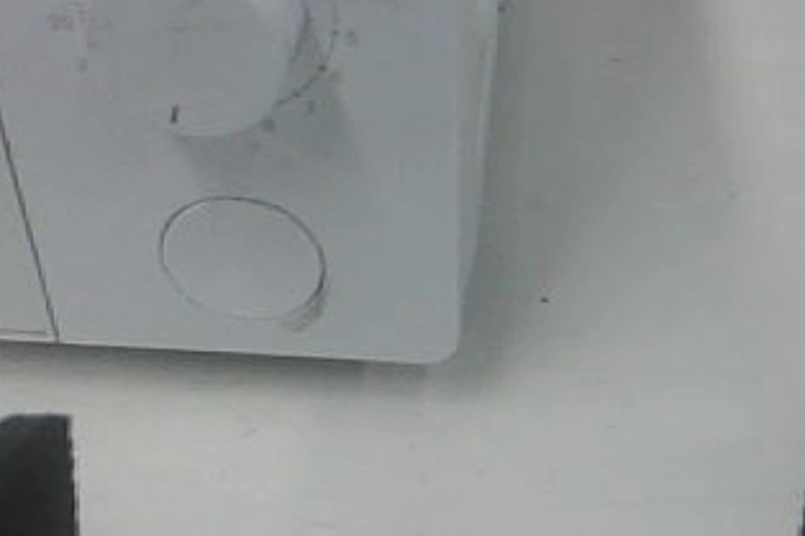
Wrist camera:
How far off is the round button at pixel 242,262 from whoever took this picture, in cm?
28.1

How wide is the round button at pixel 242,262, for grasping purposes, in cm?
3.6

